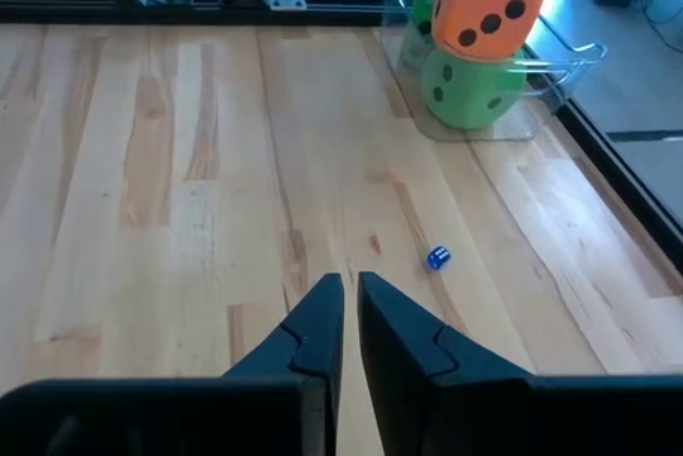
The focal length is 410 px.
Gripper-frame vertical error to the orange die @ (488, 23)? 9.8 cm up
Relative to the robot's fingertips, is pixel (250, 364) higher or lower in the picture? lower
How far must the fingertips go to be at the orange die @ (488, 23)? about 35.9 cm
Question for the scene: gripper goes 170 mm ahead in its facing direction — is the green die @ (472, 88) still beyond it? yep
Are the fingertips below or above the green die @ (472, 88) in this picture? below
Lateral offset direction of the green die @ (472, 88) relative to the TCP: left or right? right
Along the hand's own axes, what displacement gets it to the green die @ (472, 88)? 14.6 cm right; 4.1 cm up; 34.6 cm forward
